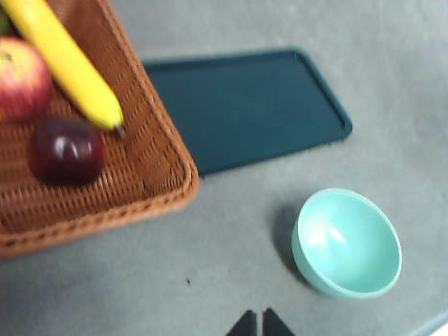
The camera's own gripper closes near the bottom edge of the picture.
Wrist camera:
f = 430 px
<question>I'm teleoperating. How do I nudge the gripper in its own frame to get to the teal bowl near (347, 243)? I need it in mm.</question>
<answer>Right by 99 mm / down by 132 mm / forward by 353 mm</answer>
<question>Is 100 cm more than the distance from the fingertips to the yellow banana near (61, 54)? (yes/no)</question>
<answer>Yes</answer>
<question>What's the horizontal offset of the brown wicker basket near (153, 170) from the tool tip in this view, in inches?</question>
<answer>Left by 4.2 in</answer>
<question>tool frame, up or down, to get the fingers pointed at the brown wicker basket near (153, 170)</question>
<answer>Down</answer>
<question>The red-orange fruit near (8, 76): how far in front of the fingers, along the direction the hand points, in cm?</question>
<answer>About 27.5 cm</answer>
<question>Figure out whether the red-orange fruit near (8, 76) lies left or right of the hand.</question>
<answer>Left</answer>
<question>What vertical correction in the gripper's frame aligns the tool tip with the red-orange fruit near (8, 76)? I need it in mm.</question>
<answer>Up by 55 mm</answer>
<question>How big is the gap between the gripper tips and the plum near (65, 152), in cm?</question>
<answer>About 29.3 cm</answer>
